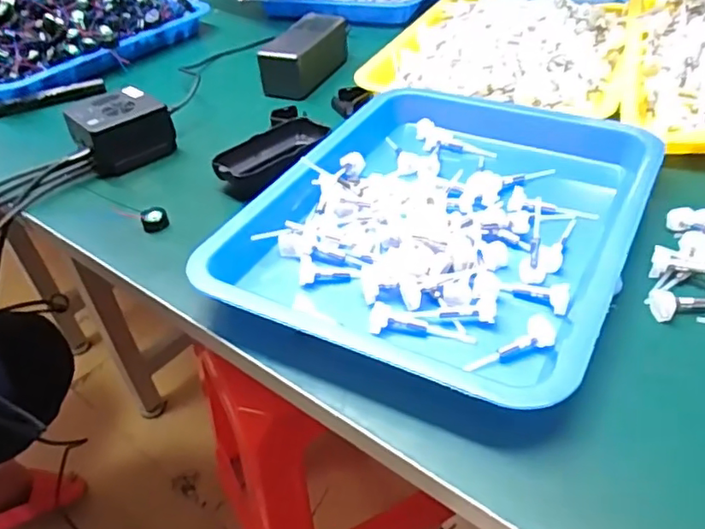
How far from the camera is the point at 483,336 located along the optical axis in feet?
1.21

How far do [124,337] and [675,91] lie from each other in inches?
40.86

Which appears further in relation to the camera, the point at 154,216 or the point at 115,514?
the point at 115,514

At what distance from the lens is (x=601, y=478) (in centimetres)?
30.6

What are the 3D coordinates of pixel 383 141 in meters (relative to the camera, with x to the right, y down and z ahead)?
(0.029, -0.117, 0.573)

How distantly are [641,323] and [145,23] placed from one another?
2.391ft

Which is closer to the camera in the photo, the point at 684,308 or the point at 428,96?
the point at 684,308

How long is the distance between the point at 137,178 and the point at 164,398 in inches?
32.84

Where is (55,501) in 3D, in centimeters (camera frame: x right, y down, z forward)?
(-53.5, 42.7, 106.2)

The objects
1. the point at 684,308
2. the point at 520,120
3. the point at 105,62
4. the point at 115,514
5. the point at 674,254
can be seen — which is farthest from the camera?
the point at 115,514

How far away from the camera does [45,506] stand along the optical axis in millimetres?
1063

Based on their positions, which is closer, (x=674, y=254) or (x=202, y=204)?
(x=674, y=254)

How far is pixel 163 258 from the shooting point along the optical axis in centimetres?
47.5

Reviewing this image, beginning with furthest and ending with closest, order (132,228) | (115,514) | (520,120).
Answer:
1. (115,514)
2. (520,120)
3. (132,228)

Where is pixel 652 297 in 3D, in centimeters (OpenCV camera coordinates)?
(19.7, 2.2, 38.7)

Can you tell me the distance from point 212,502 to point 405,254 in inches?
35.52

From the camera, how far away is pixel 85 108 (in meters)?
0.57

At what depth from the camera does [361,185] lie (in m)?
0.48

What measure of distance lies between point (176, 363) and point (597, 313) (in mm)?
1097

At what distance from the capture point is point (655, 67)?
1.917 feet

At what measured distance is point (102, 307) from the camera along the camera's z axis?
1153mm

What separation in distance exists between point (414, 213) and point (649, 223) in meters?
0.19

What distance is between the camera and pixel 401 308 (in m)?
0.40
